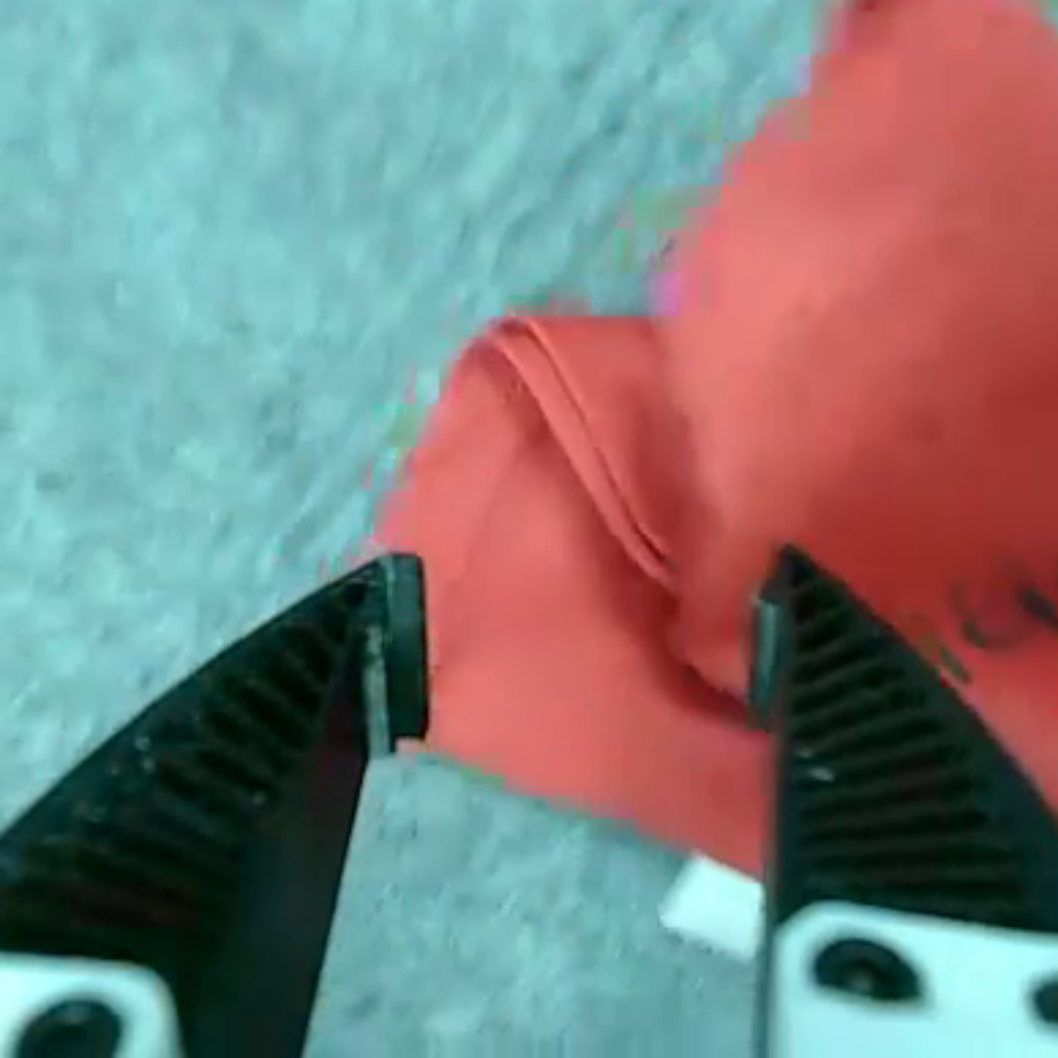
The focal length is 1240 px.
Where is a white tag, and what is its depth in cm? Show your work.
Pixel: (721, 912)
Edge pixels: (700, 945), (732, 870)
Size in pixels = sqrt((732 - 700)^2 + (945 - 870)^2) = 82 px
Physical size ≈ 1.3 cm
Depth = focal length * physical size / size in pixels = 1240 * 1.3 / 82 = 19.7 cm
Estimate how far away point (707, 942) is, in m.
0.195
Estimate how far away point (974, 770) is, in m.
0.095
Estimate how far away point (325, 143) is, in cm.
19.0
